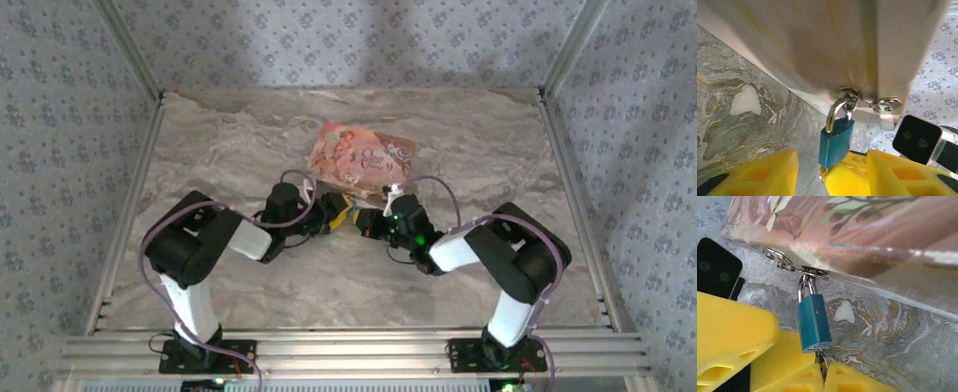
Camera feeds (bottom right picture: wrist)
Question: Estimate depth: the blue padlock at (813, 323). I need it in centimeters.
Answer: 8.9

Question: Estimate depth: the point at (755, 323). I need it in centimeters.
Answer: 8.2

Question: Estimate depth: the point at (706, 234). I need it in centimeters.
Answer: 60.2

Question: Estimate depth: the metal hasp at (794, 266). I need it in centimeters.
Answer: 10.1

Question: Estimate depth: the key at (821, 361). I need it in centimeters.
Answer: 9.1

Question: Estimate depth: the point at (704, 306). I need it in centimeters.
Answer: 7.6

